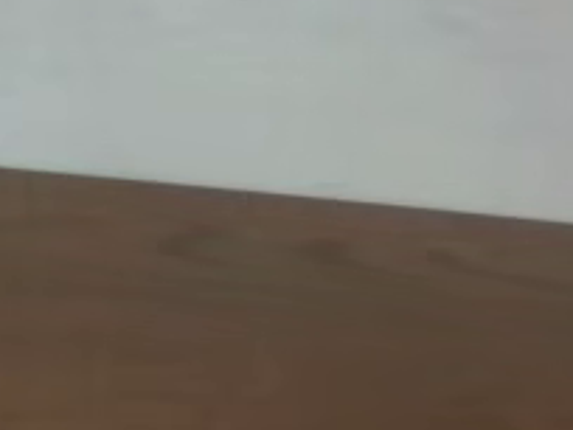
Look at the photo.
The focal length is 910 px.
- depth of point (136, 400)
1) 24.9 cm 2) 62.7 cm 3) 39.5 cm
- 3
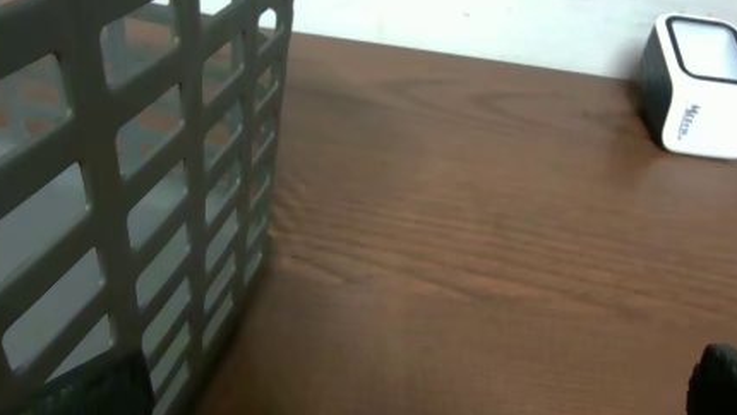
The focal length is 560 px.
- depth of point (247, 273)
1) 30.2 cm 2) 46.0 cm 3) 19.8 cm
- 1
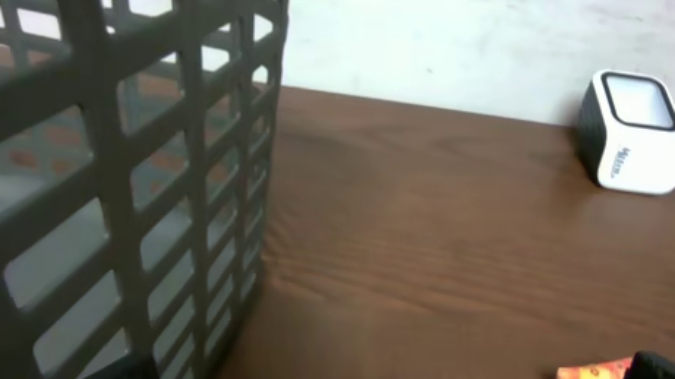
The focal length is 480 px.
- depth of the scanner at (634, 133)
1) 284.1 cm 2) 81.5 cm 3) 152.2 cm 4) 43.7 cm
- 4
